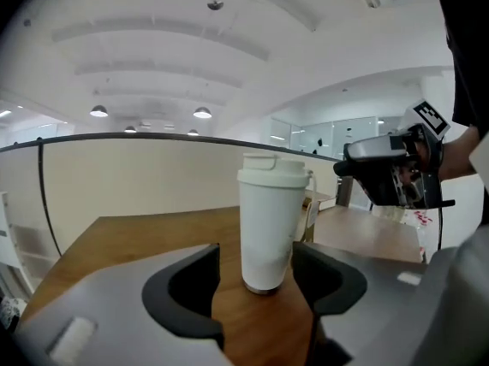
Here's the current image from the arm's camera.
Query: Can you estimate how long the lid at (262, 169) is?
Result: approximately 2.7in
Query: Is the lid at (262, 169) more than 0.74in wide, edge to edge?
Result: yes
